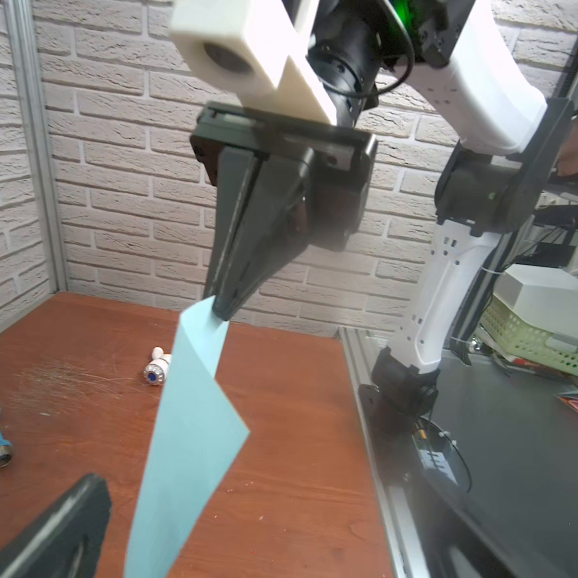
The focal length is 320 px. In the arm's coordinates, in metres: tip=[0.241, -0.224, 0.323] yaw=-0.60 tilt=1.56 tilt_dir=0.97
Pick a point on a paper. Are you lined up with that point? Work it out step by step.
Paper: pixel (170, 476)
Going straight down, the gripper lands: below the image
Gap right in the image: about -0.031 m
Gap up in the image: about 0.012 m
Image right, in the arm's axes = (cos(yaw), sin(yaw)) = (cos(-0.60), sin(-0.60)) = (0.825, -0.565)
Image up, in the arm's axes = (-sin(yaw), cos(yaw)) = (0.565, 0.825)
Move = gap right * image right + gap up * image up = -0.031 * (0.825, -0.565) + 0.012 * (0.565, 0.825) = (-0.019, 0.027) m
Target = tip + move = (0.241, -0.224) + (-0.019, 0.027) = (0.222, -0.197) m
Length of the move = sqrt((-0.019)^2 + 0.027^2) = 0.033 m
Lined up (within 0.02 m)? 0.033 >= 0.02, so no
